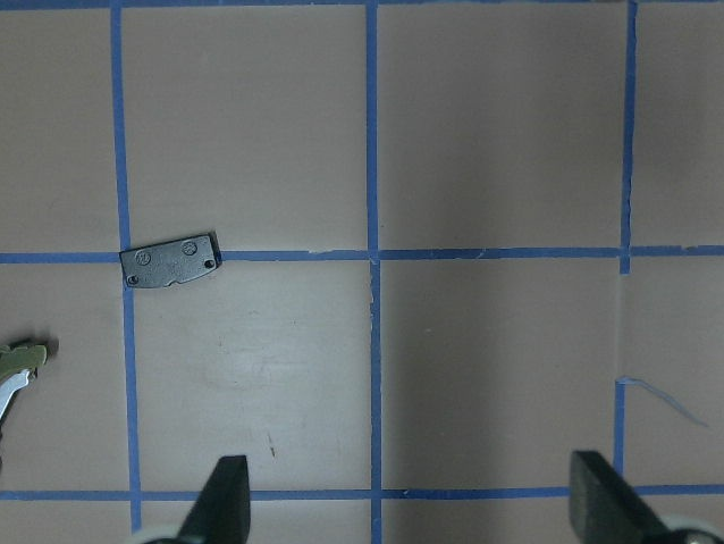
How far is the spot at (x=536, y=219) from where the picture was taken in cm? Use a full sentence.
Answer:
Along the camera's viewing axis, the spot at (x=536, y=219) is 50.6 centimeters out.
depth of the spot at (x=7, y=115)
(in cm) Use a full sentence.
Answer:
From the lens, the spot at (x=7, y=115) is about 50.2 centimeters away.
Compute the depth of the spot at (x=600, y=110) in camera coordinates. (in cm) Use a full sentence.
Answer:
The spot at (x=600, y=110) lies at roughly 49.8 centimeters from the camera.
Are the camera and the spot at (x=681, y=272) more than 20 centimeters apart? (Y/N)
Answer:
Y
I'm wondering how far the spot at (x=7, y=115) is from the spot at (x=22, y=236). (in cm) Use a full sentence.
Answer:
The vector from the spot at (x=22, y=236) to the spot at (x=7, y=115) has a length of 11.6 centimeters.
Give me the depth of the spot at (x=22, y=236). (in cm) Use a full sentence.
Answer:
The photo places the spot at (x=22, y=236) at a depth of 51.0 centimeters.
